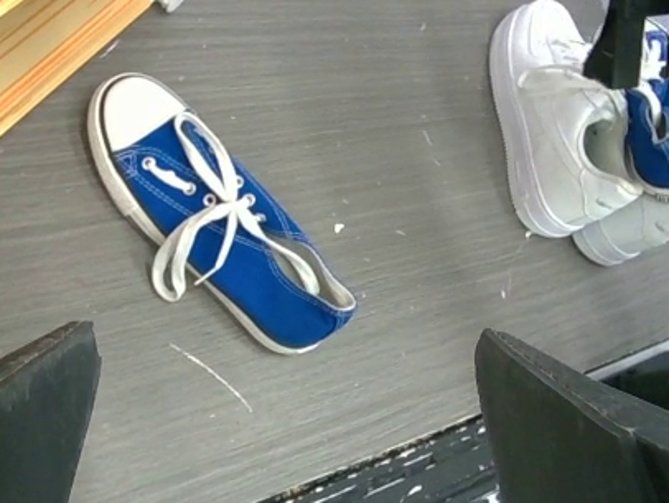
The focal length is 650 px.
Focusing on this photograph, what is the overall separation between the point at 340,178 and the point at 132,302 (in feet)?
0.728

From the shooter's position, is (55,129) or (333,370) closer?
(55,129)

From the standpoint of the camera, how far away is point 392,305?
0.571 metres

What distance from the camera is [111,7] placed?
50.9 cm

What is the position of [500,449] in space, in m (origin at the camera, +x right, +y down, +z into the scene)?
(0.034, 0.041, 0.133)

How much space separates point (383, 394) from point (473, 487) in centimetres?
11.4

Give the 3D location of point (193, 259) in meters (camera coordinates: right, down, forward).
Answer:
(-0.102, 0.006, 0.460)

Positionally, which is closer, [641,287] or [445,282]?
[445,282]

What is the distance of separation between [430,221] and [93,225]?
312 millimetres

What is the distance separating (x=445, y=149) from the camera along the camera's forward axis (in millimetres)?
663

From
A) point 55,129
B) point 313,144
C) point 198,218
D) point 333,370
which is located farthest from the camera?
point 313,144

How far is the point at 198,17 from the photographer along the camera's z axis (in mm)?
568

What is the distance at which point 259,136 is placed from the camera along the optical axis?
0.559 meters

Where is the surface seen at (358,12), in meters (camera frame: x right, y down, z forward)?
(0.024, -0.245, 0.664)

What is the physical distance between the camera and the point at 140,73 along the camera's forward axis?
1.715 ft

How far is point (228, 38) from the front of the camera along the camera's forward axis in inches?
22.66

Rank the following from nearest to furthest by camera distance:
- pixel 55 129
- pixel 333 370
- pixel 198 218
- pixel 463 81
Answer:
pixel 198 218 < pixel 55 129 < pixel 333 370 < pixel 463 81

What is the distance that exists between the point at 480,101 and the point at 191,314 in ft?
1.339

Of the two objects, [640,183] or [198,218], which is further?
[640,183]

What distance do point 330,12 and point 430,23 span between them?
5.03 inches

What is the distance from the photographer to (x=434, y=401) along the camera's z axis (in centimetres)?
56.1

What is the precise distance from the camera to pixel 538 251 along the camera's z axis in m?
0.681

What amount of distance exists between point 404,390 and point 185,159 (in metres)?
0.264
